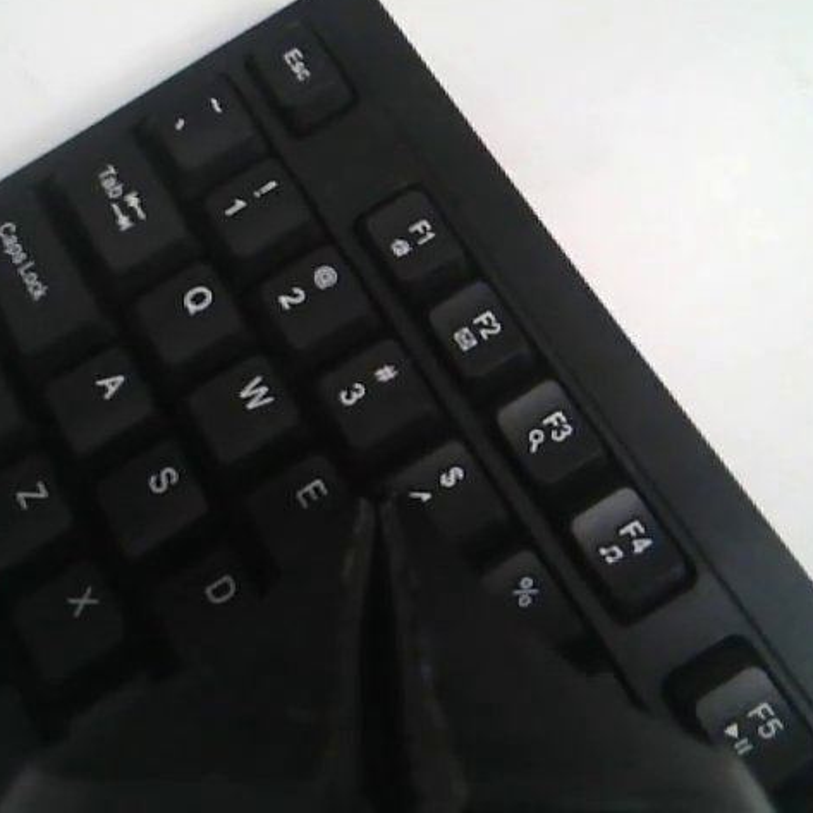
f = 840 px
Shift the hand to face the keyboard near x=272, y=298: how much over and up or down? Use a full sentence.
Lining the jaws up with the keyboard near x=272, y=298 requires a translation of 1.6 cm left and 3.6 cm up.
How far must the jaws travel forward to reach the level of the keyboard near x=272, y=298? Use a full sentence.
Projected onto the approach axis, the distance from the fingertips to the keyboard near x=272, y=298 comes to 3.1 cm.
